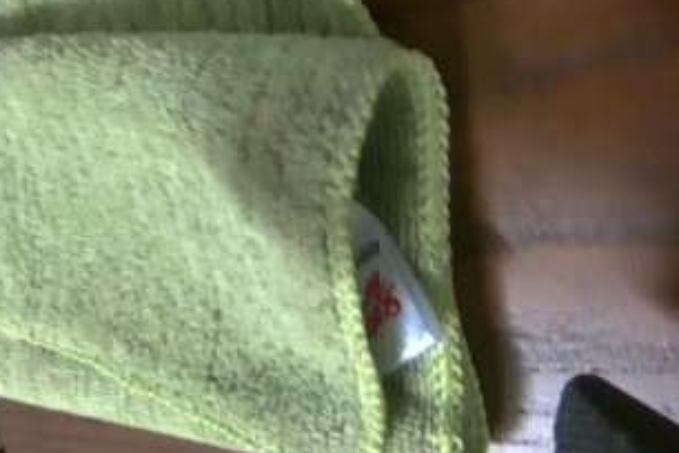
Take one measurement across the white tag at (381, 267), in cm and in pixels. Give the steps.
True size ≈ 2.7 cm
Endpoints: (360, 205), (412, 359)
Apparent size = sqrt((412 - 360)^2 + (359 - 205)^2) = 163 px
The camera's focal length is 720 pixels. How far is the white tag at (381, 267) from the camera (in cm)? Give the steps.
Distance = focal length * true size / apparent size = 720 * 2.7 / 163 = 11.9 cm
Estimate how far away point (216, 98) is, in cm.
12.6
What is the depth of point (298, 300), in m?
0.12
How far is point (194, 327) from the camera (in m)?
0.15
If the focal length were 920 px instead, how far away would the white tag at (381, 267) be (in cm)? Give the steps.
Distance = focal length * true size / apparent size = 920 * 2.7 / 163 = 15.2 cm
